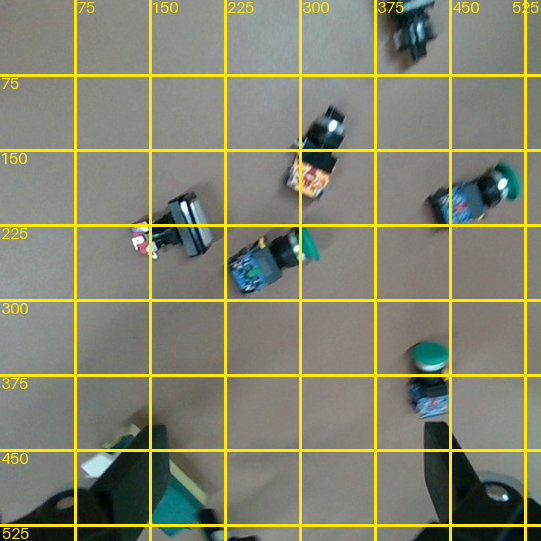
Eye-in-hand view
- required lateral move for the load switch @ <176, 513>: left
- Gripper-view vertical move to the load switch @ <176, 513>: down
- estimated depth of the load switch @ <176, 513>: 440 mm
